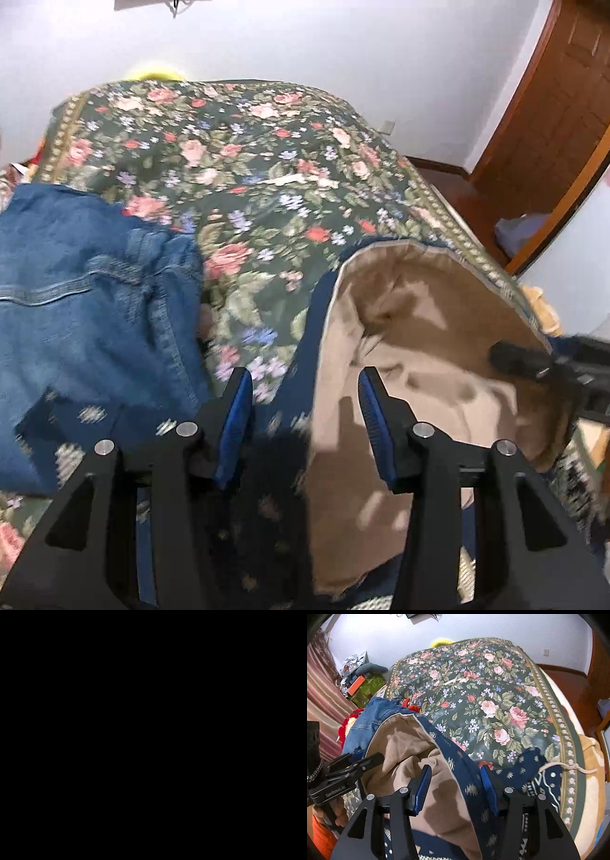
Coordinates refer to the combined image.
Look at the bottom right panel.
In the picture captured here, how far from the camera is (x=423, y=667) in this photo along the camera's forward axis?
45.9 centimetres

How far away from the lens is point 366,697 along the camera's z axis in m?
1.142

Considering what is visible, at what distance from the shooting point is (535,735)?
0.633 feet

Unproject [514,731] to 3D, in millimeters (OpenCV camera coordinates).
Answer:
(121, -15, 214)

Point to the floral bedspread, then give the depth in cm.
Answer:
[487,689], 26.0 cm

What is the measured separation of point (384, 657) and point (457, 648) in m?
1.293

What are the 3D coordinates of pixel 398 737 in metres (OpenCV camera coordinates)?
(-0.093, -0.001, 0.176)

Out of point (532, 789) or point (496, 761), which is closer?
point (532, 789)

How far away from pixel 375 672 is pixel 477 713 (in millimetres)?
1698

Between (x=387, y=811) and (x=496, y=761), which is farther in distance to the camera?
(x=496, y=761)

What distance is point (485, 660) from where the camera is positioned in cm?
33.9

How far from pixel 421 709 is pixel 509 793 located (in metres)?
0.362

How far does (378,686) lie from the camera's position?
4.172ft

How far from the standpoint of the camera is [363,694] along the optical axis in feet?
3.573

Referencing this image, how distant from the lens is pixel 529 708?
0.759 ft

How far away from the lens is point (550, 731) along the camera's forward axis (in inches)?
7.27

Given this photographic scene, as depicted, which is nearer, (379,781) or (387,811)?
(387,811)

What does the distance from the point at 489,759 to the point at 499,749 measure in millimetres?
27
